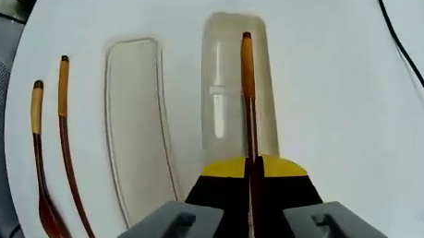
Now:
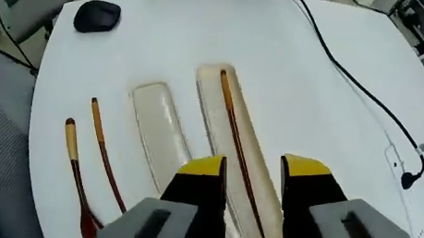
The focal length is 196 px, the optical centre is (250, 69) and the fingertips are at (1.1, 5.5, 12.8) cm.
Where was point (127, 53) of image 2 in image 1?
out of view
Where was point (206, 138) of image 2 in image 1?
[199, 123]
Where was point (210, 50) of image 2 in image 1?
out of view
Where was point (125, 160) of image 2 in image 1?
[83, 142]
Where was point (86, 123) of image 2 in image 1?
[53, 89]
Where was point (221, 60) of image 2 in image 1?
[247, 10]
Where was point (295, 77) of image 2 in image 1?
[345, 52]
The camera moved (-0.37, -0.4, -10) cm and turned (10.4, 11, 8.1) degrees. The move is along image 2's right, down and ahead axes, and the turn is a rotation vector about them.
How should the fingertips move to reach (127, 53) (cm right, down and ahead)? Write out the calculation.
In image 1: out of view, so can't triangulate
Depth by eye ≈ 25.1 cm
Right of the camera ≈ -18.4 cm
Down from the camera ≈ -2.4 cm
Offset = (right, down, depth) - fingertips = (-18.4, -2.4, 25.1) - (1.1, 5.5, 12.8) = (-19.5, -7.9, 12.3) cm
Between the fingers? no
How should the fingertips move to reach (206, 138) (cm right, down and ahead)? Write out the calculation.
In image 1: (199, 123)
Lens distortion: small
With the camera's turn undone = (199, 123) rotated by (-10.4, -11, -8.1) degrees = (163, 180)
Shift in x = 163 - 206 = -43 px
Pixels from centre = 163 - 250 = -87 px
Depth = (focal length × move right - pixels from centre × move ahead) / shift = (196 × (-0.37) - (-87) × (-10)) / (-43) = (-72.52 - 870) / (-43) = -942.52 / (-43) = 21.9 cm
Right of the camera ≈ -5.3 cm
Down from the camera ≈ 8.3 cm
Offset = (right, down, depth) - fingertips = (-5.3, 8.3, 21.9) - (1.1, 5.5, 12.8) = (-6.4, 2.8, 9.1) cm
Between the fingers? no
